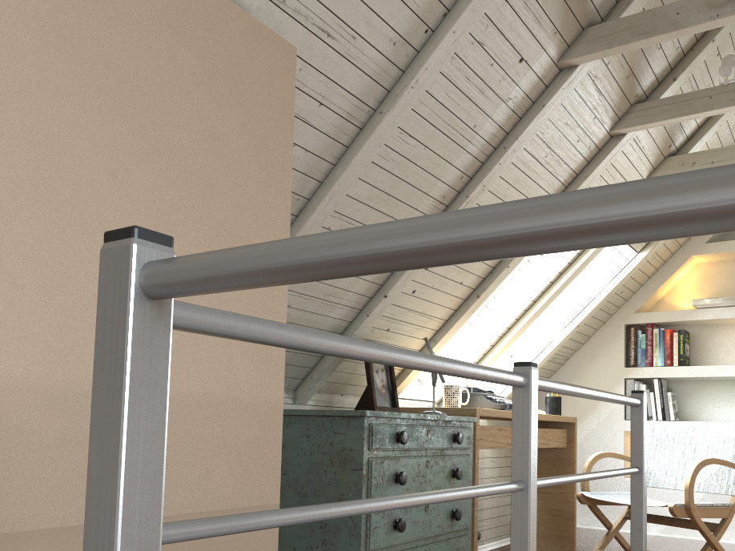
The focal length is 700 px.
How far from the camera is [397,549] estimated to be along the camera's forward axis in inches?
88.0

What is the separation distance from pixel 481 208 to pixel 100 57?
3.51 ft

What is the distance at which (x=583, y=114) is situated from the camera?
2638mm

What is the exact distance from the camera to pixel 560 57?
7.66ft

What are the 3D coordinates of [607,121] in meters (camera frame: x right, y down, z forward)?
(0.90, -0.57, 2.77)

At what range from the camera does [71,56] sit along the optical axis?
1.15 metres

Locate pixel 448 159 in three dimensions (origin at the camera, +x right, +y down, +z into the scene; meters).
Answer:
(0.26, -0.37, 2.35)

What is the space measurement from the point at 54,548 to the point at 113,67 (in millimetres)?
776

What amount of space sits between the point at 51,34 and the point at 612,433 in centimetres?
391

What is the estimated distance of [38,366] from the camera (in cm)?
103

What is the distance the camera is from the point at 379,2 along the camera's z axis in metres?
1.78

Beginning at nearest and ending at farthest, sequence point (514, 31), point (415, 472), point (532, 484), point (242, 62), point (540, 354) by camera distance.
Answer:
point (532, 484) → point (242, 62) → point (514, 31) → point (415, 472) → point (540, 354)

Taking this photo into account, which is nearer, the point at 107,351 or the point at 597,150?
the point at 107,351

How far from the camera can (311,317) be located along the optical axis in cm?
248

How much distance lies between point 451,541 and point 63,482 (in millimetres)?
1813

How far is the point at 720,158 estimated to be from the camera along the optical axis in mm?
3153

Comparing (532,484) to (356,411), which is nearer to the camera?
(532,484)

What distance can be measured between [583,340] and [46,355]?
3819 mm

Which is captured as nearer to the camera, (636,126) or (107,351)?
(107,351)

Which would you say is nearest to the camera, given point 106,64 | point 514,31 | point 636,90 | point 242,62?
point 106,64

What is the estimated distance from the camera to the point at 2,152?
1035mm

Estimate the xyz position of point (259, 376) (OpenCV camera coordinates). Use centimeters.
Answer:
(-22, 21, 142)

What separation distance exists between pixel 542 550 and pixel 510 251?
3.98 meters
